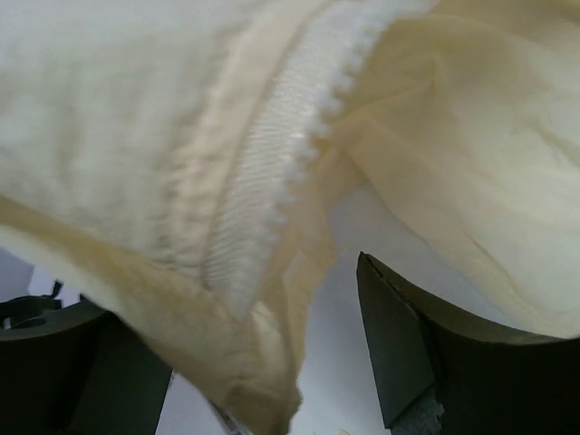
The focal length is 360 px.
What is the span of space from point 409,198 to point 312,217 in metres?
0.078

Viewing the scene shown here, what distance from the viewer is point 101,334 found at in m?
0.077

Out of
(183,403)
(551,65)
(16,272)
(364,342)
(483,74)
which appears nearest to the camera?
(551,65)

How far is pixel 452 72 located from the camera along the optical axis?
0.234 m

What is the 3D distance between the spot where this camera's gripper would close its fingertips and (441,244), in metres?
0.132

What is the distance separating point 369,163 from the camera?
272mm

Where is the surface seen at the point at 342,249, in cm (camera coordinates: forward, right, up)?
(28.4, 4.1, -2.1)

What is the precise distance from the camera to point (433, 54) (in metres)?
0.243

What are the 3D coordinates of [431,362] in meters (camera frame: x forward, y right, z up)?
(0.076, 0.030, -0.030)

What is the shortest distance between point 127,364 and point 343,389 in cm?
22.3

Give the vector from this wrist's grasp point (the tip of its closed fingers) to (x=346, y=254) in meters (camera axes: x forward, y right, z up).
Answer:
(0.132, 0.051, -0.008)

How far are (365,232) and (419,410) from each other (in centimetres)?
19.6

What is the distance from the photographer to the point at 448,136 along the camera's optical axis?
23.5 cm

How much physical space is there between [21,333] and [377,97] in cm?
25.7

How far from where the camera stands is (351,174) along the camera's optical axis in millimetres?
283

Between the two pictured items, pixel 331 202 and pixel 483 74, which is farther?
pixel 331 202

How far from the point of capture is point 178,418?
382mm

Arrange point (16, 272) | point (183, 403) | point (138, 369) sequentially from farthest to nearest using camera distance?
point (16, 272) > point (183, 403) > point (138, 369)

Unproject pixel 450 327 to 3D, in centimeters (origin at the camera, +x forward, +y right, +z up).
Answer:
(7.5, 3.4, -2.2)

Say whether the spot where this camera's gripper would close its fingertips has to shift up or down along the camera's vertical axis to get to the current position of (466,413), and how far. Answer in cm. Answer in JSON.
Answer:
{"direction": "down", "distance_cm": 1.9}

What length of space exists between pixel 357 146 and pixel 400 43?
78 millimetres

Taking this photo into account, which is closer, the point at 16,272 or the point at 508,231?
the point at 508,231

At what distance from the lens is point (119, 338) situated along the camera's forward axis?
86 millimetres

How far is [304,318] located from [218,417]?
151 mm

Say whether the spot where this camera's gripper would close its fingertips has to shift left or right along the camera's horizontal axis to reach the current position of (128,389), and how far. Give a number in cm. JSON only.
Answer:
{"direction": "left", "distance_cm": 3.6}

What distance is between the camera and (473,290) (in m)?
0.224

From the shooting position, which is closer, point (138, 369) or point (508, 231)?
point (138, 369)
